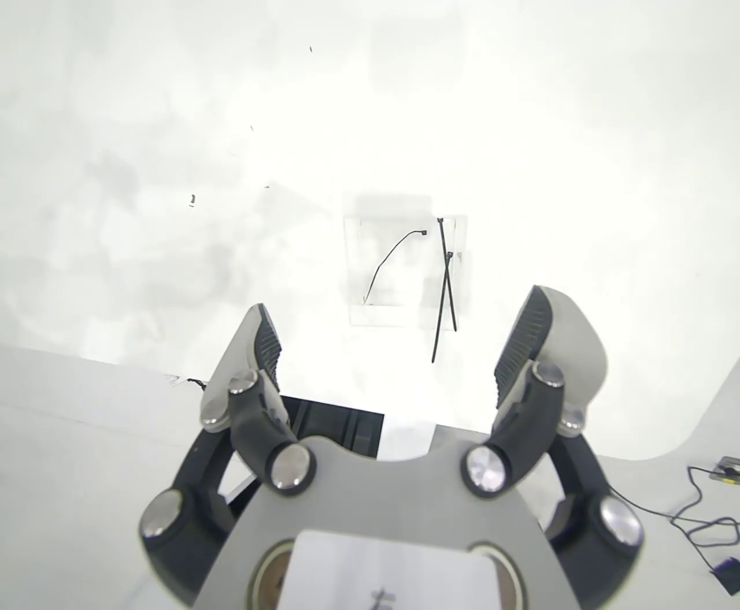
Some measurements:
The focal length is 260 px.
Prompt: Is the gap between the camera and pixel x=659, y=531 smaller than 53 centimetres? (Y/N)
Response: N

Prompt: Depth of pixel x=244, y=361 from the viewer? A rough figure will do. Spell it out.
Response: Nine centimetres

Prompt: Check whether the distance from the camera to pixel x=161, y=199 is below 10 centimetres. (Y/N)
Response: N

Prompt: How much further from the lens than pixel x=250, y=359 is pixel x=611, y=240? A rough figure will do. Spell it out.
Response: Twelve centimetres

